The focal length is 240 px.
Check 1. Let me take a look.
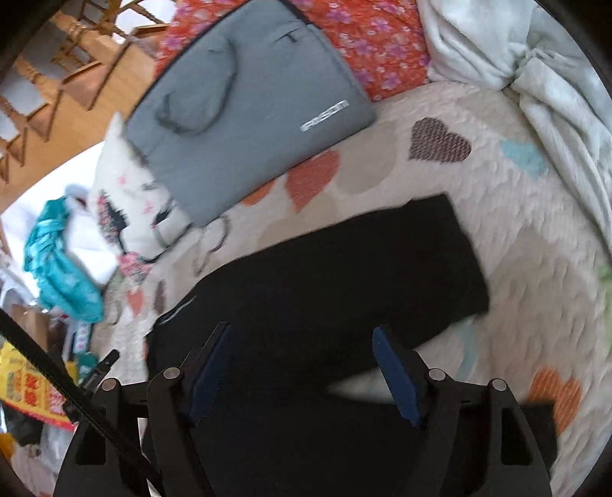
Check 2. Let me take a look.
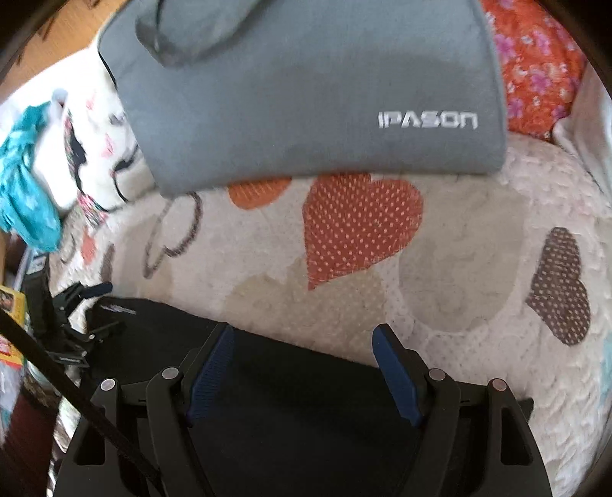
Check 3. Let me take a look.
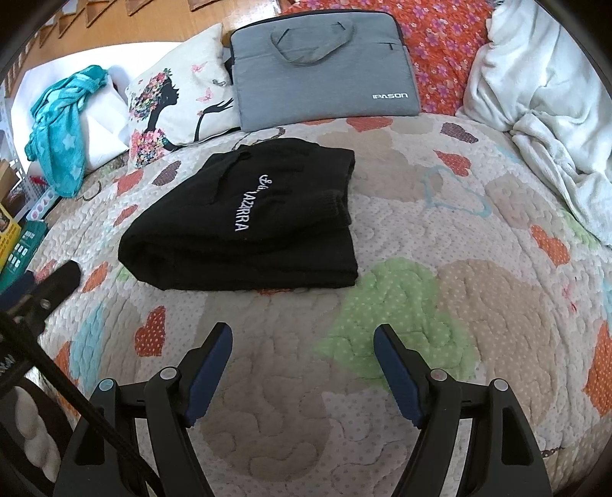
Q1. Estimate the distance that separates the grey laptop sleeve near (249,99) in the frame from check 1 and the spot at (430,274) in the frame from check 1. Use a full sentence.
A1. Measured in 3D, the distance from the grey laptop sleeve near (249,99) in the frame from check 1 to the spot at (430,274) in the frame from check 1 is 0.320 m.

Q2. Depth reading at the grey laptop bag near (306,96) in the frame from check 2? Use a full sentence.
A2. Relative to the camera, the grey laptop bag near (306,96) in the frame from check 2 sits at a depth of 0.138 m.

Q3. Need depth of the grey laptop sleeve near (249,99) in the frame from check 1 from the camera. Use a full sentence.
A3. The grey laptop sleeve near (249,99) in the frame from check 1 lies at roughly 0.273 m from the camera.

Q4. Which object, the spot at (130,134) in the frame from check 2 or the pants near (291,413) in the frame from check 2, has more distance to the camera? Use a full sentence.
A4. Comparing the pants near (291,413) in the frame from check 2 and the spot at (130,134) in the frame from check 2, the more distant object is the spot at (130,134) in the frame from check 2.

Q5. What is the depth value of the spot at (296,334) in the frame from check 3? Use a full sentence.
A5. From where the picture was taken, the spot at (296,334) in the frame from check 3 is about 0.133 m away.

